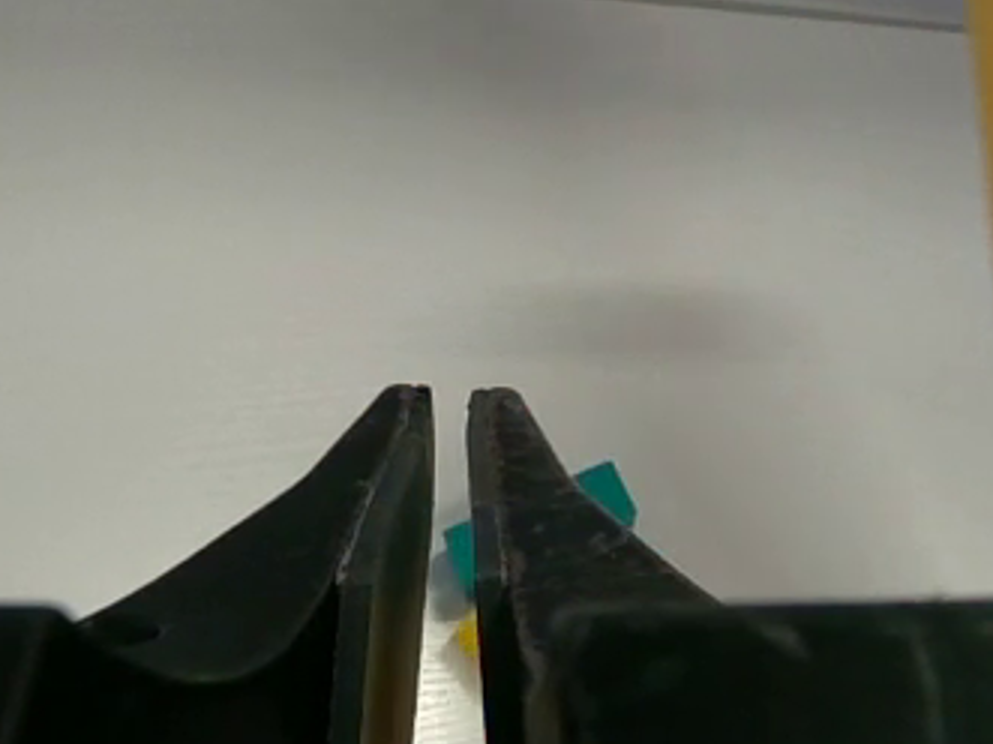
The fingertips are three hundred seven millimetres off the table.
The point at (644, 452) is zero millimetres above the table.
